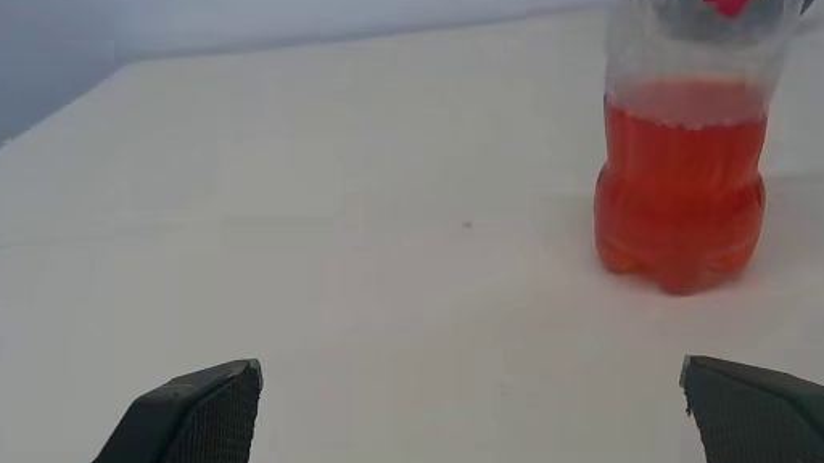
I'm about to grab the drink at pixel (678, 195). How wide is it? No need to be exact.

55 millimeters

Measure the straight-line distance from the drink at pixel (678, 195) to the bottle at pixel (704, 21). No need to be exact.

54 millimeters

